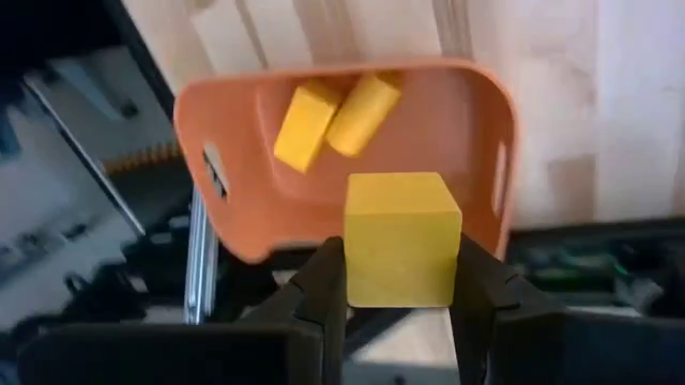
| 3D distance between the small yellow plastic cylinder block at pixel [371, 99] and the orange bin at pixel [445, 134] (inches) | 2.4 |
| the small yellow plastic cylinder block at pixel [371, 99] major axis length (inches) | 2.5 |
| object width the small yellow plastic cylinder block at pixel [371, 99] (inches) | 1.1 |
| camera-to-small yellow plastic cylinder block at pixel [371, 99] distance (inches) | 9.2 |
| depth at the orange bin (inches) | 10.0 |
